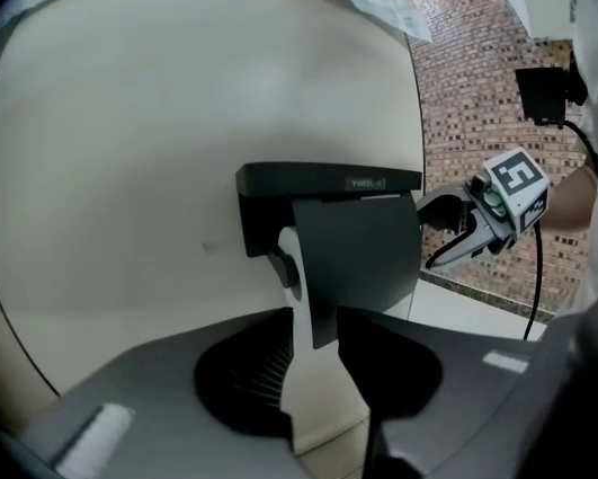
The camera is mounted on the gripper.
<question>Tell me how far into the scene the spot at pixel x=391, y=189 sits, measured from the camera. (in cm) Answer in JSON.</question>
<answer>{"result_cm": 12.9}</answer>
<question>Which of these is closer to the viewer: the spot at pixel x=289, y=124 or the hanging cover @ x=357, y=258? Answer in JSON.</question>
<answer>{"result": "hanging cover @ x=357, y=258"}</answer>
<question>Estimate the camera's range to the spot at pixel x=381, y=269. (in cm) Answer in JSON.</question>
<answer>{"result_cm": 12.8}</answer>
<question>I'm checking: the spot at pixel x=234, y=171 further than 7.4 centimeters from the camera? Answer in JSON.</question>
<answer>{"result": true}</answer>
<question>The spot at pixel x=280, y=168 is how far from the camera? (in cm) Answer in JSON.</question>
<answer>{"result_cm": 9.3}</answer>
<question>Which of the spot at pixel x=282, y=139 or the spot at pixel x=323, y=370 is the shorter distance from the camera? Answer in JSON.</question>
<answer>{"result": "spot at pixel x=282, y=139"}</answer>
